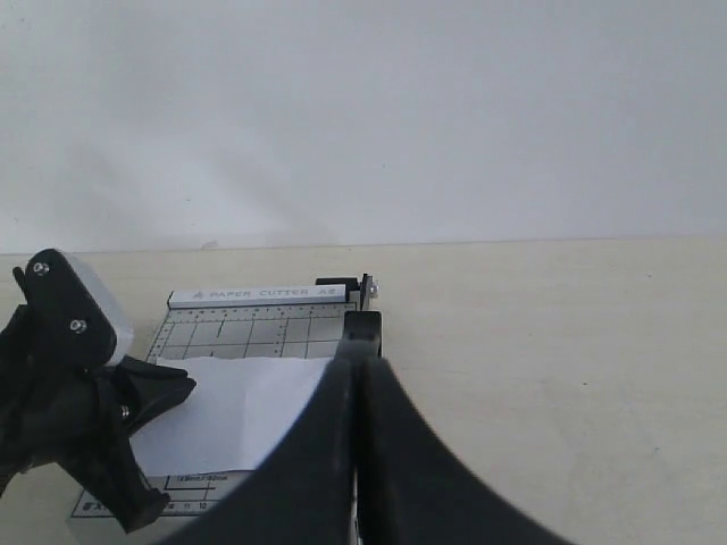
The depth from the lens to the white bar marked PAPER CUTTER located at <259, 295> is 51 cm.
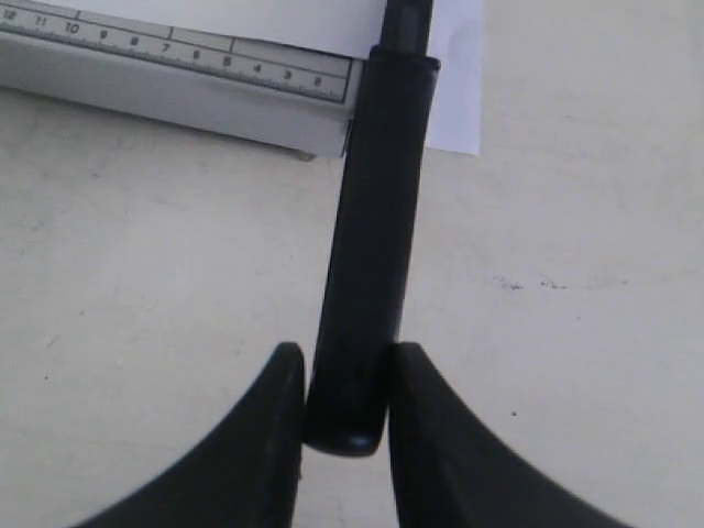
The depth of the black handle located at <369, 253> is 12 cm.
